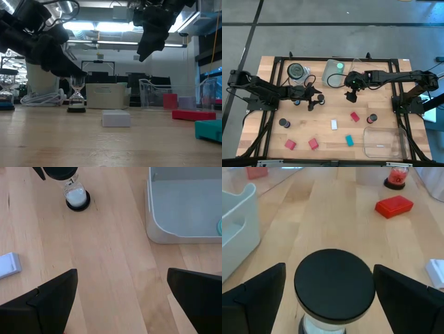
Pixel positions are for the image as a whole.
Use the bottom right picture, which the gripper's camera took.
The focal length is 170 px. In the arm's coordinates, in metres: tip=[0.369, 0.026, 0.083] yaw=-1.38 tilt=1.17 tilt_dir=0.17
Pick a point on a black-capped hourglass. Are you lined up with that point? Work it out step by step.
Black-capped hourglass: pixel (333, 284)
Going straight down, the gripper lands at: (328, 270)
Offset right in the image: about 0.000 m
Offset up in the image: about -0.014 m
Image right, in the arm's axes = (cos(yaw), sin(yaw)) = (cos(-1.38), sin(-1.38)) = (0.190, -0.982)
Image up, in the arm's axes = (-sin(yaw), cos(yaw)) = (0.982, 0.190)
Move = offset right * image right + offset up * image up = 0.000 * (0.190, -0.982) + (-0.014) * (0.982, 0.190) = (-0.014, -0.003) m
Target = tip + move = (0.369, 0.026) + (-0.014, -0.003) = (0.355, 0.023) m
Distance to move = sqrt((-0.014)^2 + (-0.003)^2) = 0.014 m
Lined up (within 0.02 m)? 0.014 < 0.02, so yes
